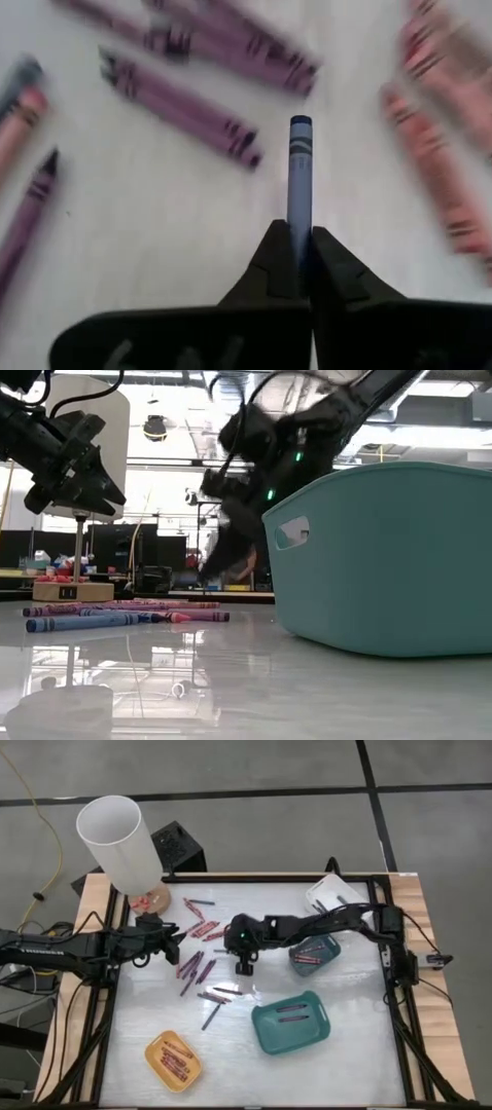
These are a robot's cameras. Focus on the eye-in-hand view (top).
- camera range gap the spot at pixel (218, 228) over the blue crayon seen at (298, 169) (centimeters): 4.4
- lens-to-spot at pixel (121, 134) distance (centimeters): 16.3
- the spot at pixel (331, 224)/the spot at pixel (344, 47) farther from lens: spot at pixel (344, 47)
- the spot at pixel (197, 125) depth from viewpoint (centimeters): 15.6
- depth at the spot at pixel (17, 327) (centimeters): 13.9
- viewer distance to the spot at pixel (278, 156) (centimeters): 15.9
